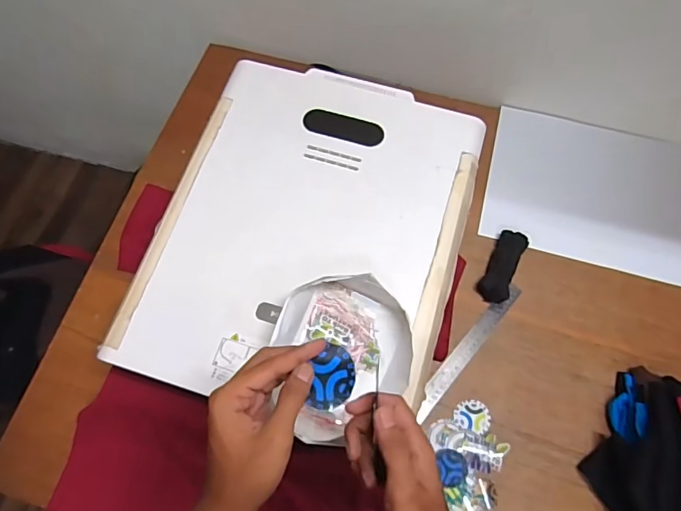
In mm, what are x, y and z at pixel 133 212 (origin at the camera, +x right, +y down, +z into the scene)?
(-374, -78, 829)

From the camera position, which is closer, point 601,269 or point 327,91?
point 327,91

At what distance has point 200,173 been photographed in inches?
26.38

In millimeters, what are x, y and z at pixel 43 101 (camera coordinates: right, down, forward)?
(-1123, -580, 1734)

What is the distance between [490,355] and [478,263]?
161 millimetres

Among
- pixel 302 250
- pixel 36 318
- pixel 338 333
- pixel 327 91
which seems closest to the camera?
pixel 338 333

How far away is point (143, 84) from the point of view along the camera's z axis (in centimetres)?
184.3

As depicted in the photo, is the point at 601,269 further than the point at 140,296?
Yes

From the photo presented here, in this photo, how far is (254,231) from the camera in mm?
643

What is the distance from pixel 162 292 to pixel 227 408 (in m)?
0.303

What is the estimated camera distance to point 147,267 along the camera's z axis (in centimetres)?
62.2

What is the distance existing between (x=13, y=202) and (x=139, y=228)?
1294 mm

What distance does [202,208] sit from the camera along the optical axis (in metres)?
0.650

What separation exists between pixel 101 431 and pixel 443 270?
53.6 centimetres

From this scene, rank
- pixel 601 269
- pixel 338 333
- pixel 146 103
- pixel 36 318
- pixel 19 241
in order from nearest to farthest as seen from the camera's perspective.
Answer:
1. pixel 338 333
2. pixel 601 269
3. pixel 36 318
4. pixel 19 241
5. pixel 146 103

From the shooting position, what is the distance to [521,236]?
81.3cm

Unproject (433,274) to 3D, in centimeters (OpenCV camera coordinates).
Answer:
(12.2, 2.5, 62.6)

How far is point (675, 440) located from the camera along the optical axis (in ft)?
2.014

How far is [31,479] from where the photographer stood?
0.681 meters

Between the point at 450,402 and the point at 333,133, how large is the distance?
1.471 ft

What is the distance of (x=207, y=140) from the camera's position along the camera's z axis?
0.695 metres

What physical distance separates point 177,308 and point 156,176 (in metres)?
0.361

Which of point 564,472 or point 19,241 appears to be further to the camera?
point 19,241
